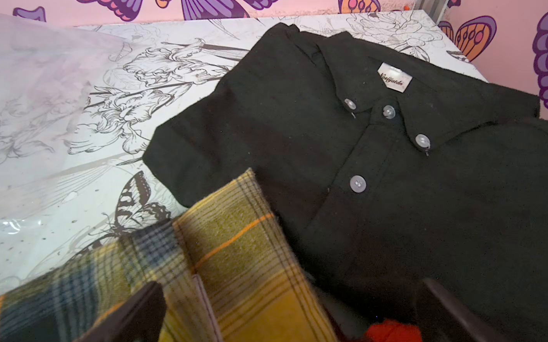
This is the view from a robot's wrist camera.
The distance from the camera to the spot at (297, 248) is 15.8 centimeters.
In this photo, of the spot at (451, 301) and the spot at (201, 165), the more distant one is the spot at (201, 165).
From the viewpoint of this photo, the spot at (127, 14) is 39.3 centimeters away.
